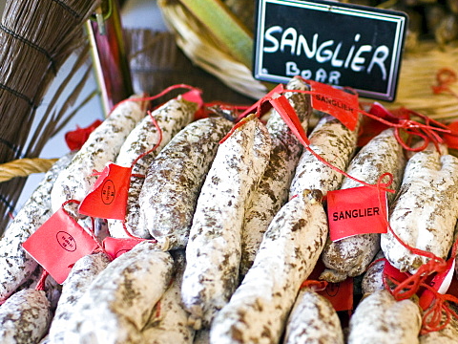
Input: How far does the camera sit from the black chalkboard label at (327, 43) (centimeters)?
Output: 82.0 cm or so.
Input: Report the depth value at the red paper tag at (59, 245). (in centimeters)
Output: Around 72.3 cm.
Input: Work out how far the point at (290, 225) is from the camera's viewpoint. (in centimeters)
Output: Close to 67.9 cm.
